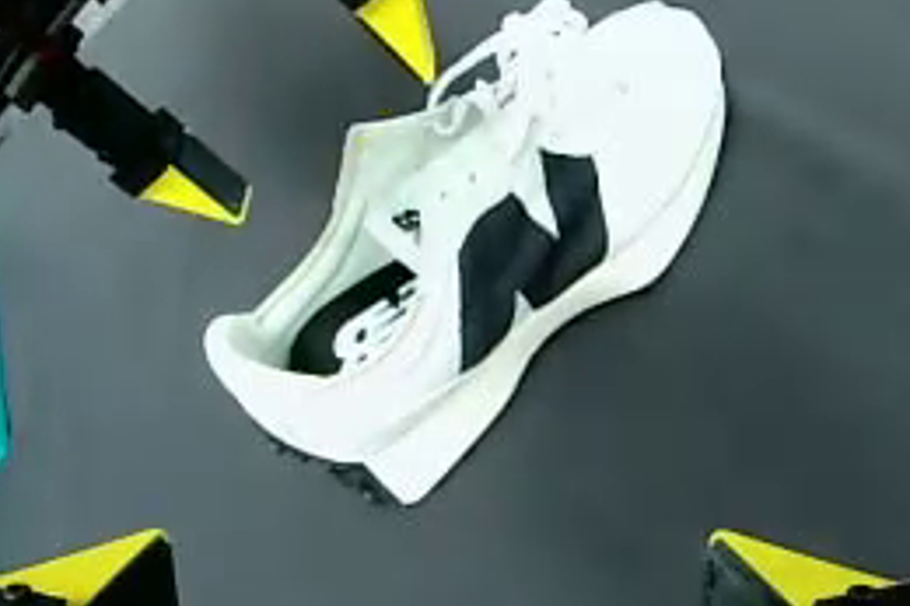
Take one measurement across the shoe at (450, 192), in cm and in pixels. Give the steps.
Physical size: about 12.1 cm
Edges: (385, 123), (570, 319)
Size in pixels = sqrt((570 - 385)^2 + (319 - 123)^2) = 270 px
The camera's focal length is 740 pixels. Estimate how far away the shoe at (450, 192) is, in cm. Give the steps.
Depth = focal length * physical size / size in pixels = 740 * 12.1 / 270 = 33.2 cm
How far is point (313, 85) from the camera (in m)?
0.57
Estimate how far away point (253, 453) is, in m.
0.41
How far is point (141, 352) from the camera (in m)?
0.50
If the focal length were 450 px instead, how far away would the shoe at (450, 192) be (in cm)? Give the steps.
Depth = focal length * physical size / size in pixels = 450 * 12.1 / 270 = 20.2 cm
